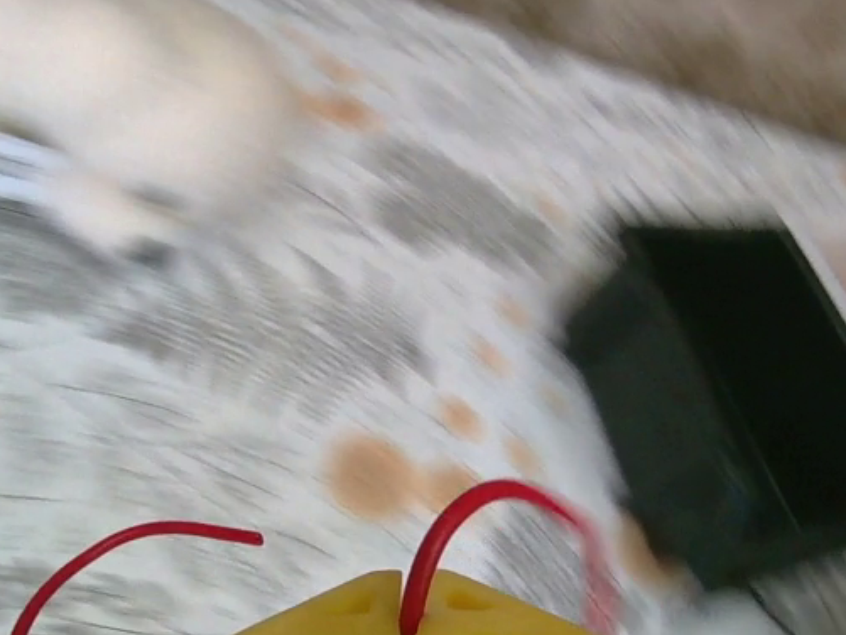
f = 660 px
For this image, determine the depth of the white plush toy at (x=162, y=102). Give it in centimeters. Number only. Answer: 24.6
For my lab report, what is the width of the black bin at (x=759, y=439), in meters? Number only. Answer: 0.134
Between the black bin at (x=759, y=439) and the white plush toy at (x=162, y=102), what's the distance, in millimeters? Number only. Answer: 353
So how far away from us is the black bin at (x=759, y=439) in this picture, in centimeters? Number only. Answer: 37.6
